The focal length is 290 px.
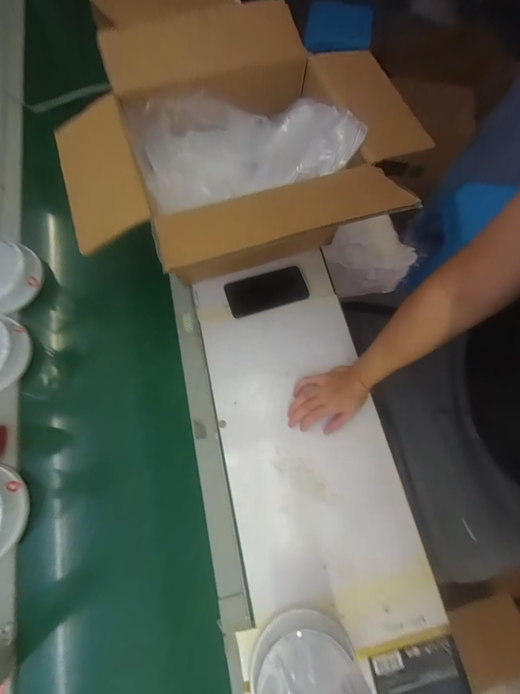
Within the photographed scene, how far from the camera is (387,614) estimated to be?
17.60 inches

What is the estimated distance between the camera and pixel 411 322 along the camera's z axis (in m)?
0.380

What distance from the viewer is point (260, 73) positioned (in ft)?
1.770

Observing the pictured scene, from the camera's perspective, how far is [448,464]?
0.515 m

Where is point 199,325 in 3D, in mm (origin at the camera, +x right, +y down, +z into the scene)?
(-119, -42, 566)

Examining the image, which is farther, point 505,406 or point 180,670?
point 180,670

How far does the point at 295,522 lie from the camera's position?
491 mm

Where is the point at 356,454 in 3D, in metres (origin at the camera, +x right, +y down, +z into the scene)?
(0.182, 0.201, 0.535)

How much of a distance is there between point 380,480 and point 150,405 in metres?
0.602

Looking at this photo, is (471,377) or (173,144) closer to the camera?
(471,377)

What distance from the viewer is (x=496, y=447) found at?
39.5 centimetres

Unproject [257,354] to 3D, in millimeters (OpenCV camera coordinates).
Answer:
(-4, 15, 560)

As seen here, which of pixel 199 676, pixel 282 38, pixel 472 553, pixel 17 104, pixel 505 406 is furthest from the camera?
pixel 17 104

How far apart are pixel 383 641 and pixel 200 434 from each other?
421mm

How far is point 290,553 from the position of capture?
1.554 feet

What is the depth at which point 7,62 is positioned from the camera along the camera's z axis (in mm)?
722

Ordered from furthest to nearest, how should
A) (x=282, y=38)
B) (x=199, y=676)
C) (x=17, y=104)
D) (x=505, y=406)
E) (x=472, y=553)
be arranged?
(x=17, y=104) > (x=199, y=676) > (x=472, y=553) > (x=282, y=38) > (x=505, y=406)

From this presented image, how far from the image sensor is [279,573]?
459mm

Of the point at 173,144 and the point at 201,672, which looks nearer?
the point at 173,144

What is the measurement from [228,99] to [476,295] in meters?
0.692

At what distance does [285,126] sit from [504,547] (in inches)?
31.16

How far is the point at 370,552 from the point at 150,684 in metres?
0.557

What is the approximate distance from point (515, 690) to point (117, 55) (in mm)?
1812
